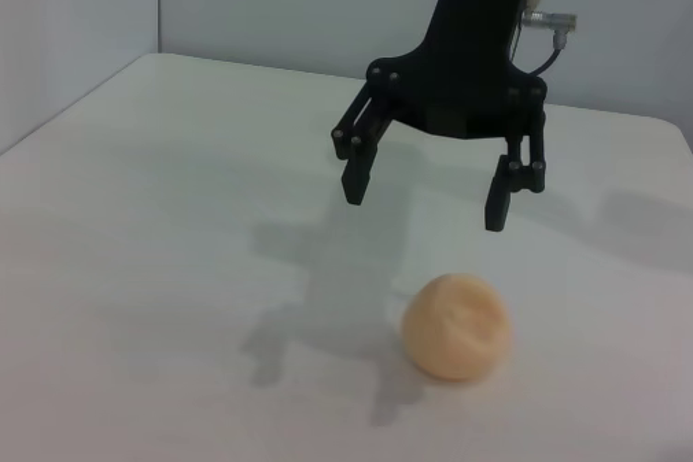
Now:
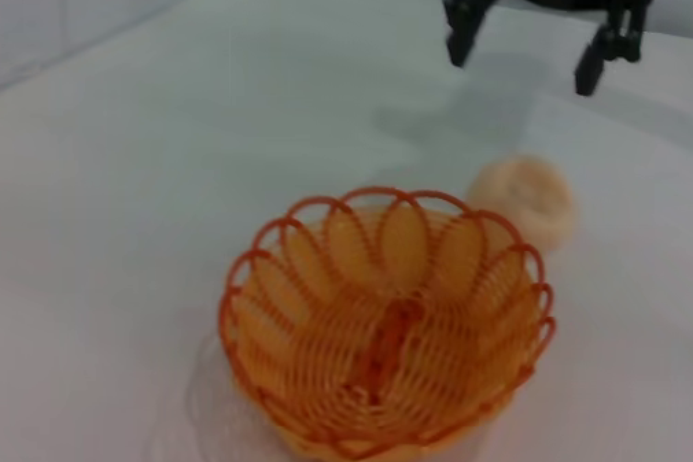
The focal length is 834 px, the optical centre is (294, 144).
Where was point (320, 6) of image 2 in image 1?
[215, 97]
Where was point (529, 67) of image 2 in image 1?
[428, 152]
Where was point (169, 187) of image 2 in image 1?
[91, 339]
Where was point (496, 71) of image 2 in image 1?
[398, 160]
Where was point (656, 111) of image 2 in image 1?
[553, 191]
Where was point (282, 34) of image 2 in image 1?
[182, 135]
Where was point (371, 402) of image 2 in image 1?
out of view
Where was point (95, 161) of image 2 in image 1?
[5, 316]
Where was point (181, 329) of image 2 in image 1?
out of view
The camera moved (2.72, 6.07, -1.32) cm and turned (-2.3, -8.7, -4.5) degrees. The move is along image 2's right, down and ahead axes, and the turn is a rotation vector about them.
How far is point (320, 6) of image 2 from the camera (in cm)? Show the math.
Match in image 1: (215, 97)
Lens distortion: small
Without the rotation = (215, 97) rotated by (2.3, 8.7, 4.5) degrees = (347, 62)
Disparity in y = 62 - 6 = 56 px
Pixels from centre = 62 - 144 = -82 px
Depth = (focal length * move down - pixels from centre * move ahead) / disparity = (834 * 6.07 - (-82) * (-1.32)) / 56 = (5062.38 - 108.24) / 56 = 4954.14 / 56 = 88.5 cm
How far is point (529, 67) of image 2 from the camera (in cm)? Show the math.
Match in image 1: (428, 152)
Lens distortion: small
Without the rotation = (428, 152) rotated by (2.3, 8.7, 4.5) degrees = (562, 134)
Disparity in y = 134 - 67 = 67 px
Pixels from centre = 134 - 144 = -10 px
Depth = (focal length * move down - pixels from centre * move ahead) / disparity = (834 * 6.07 - (-10) * (-1.32)) / 67 = (5062.38 - 13.2) / 67 = 5049.18 / 67 = 75.4 cm
